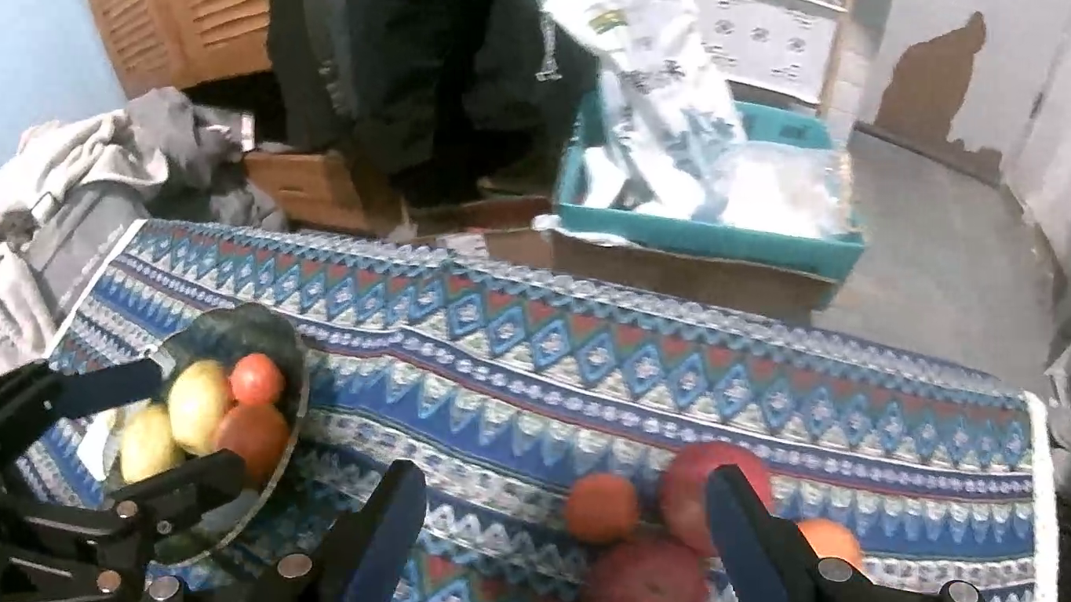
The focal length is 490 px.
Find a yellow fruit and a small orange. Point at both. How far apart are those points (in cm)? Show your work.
Yellow fruit: pixel (198, 398), depth ~ 30.2 cm
Small orange: pixel (604, 512), depth ~ 27.3 cm
Gap in the image plane ~ 31.8 cm
Depth gap = 30.2 - 27.3 = 2.9 cm
Straight-line distance = sqrt(gap in the image plane**2 + depth gap**2) = sqrt(31.8**2 + 2.9**2) = 31.9 cm
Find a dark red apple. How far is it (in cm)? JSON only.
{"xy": [643, 596], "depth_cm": 23.0}
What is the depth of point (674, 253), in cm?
50.3
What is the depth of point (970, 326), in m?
0.82
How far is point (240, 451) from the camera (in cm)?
27.3
